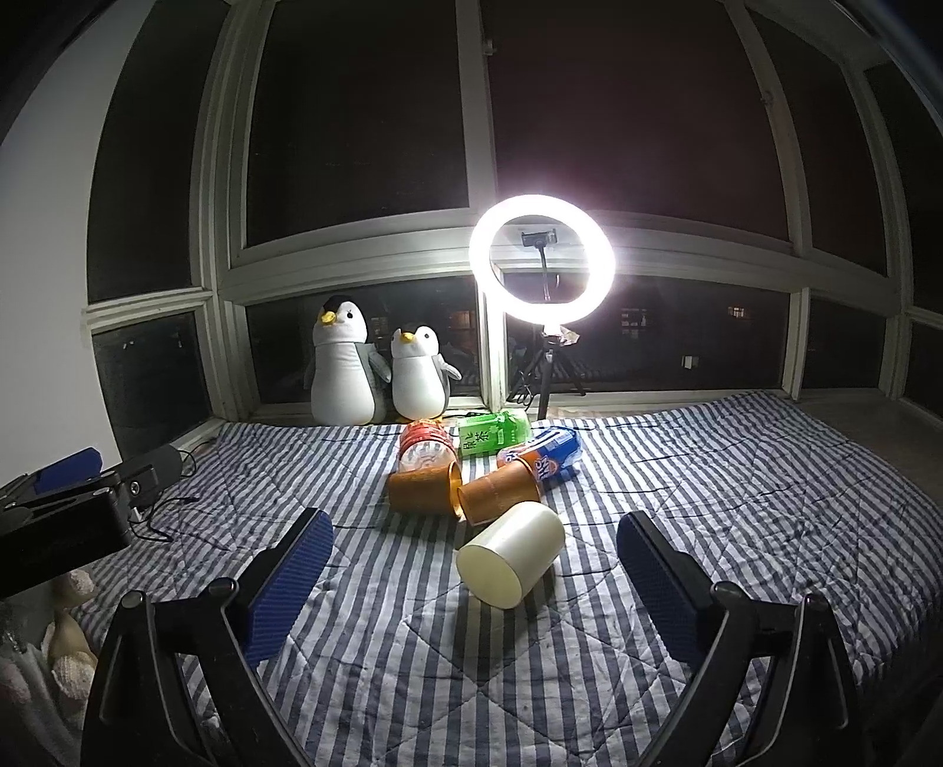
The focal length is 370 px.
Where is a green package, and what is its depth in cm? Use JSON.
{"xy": [482, 435], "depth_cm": 62.3}
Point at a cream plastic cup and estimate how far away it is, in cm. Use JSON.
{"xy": [502, 563], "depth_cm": 29.7}
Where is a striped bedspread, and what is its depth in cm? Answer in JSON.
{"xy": [394, 666], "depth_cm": 25.4}
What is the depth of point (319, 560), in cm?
10.4
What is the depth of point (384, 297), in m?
0.840
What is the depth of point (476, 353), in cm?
87.8
